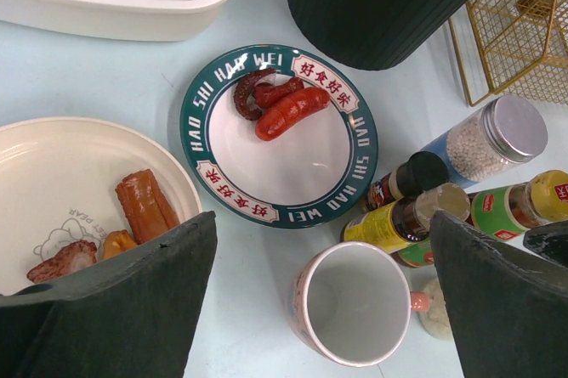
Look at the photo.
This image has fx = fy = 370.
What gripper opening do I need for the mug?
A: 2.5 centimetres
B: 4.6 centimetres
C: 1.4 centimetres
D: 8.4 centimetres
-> D
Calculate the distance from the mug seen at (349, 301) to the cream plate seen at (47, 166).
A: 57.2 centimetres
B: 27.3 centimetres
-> B
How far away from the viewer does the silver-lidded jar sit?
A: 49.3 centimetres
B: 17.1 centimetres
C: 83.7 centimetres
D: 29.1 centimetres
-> D
